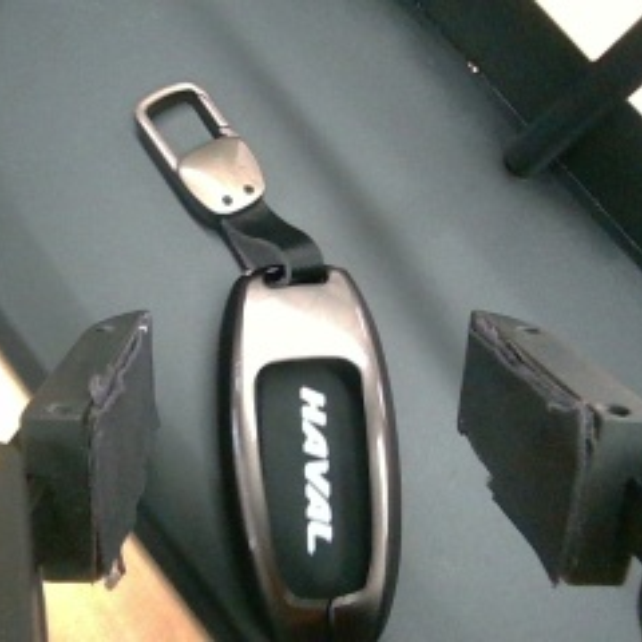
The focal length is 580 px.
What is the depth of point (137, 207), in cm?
15.7
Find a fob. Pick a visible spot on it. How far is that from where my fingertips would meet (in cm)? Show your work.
Where the fingertips would meet: pixel (304, 354), depth ~ 11.2 cm
Fob: pixel (311, 432), depth ~ 13.4 cm
Ahead = object depth - fingertip depth = 13.4 - 11.2 = 2.2 cm
Right of the fingertips ~ 0.3 cm
Down from the fingertips ~ 1.9 cm
Straight-line distance = sqrt(ahead**2 + right**2 + down**2) = sqrt(2.2**2 + 0.3**2 + 1.9**2) = 2.9 cm
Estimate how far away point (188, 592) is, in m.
0.139
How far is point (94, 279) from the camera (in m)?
0.152
